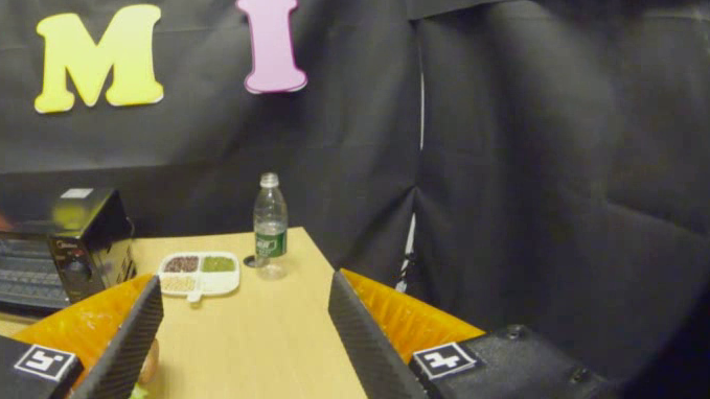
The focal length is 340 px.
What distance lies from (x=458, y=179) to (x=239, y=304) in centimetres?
63.8

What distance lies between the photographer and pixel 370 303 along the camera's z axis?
0.433 feet

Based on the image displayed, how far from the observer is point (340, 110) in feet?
2.958

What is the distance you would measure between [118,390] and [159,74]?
0.842 metres

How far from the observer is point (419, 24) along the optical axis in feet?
2.813

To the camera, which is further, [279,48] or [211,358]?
[279,48]

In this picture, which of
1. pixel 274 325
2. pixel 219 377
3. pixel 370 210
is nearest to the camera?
pixel 219 377

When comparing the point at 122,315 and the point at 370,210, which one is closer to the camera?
the point at 122,315

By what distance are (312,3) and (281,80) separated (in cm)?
26.1

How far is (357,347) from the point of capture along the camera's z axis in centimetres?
11.8

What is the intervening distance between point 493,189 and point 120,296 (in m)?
0.801

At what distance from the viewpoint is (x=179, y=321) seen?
45.0 centimetres

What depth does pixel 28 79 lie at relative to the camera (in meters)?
0.483

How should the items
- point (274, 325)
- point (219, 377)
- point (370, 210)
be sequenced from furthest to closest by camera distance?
point (370, 210) > point (274, 325) > point (219, 377)

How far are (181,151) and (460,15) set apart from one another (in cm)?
82.8

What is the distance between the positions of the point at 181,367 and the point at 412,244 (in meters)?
0.858

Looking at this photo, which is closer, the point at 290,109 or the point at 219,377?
the point at 219,377

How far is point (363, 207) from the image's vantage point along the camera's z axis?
3.332ft

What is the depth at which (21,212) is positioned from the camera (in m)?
0.331

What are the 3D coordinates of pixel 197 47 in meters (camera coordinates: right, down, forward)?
(-0.374, -0.429, 0.690)

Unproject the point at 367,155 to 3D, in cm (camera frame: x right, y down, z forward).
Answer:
(3.8, -14.1, 96.4)

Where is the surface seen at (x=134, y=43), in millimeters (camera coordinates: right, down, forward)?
(-527, -439, 618)

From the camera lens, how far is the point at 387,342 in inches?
3.99
